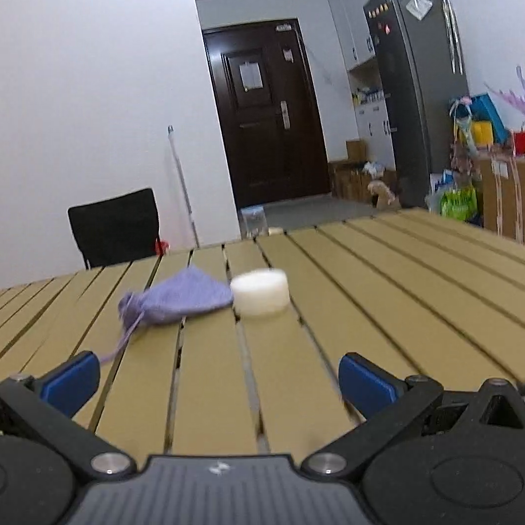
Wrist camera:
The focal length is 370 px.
From where this photo was taken, how far away is the white foam puck in meters? Tell me briefly.
Looks like 0.36 m.
How wide is the white foam puck, for grasping purposes in meters? Tell me briefly.
Looks like 0.06 m.
Need depth of the fridge from the camera. (in meters) Answer in a sentence.
I'd estimate 2.04 m.
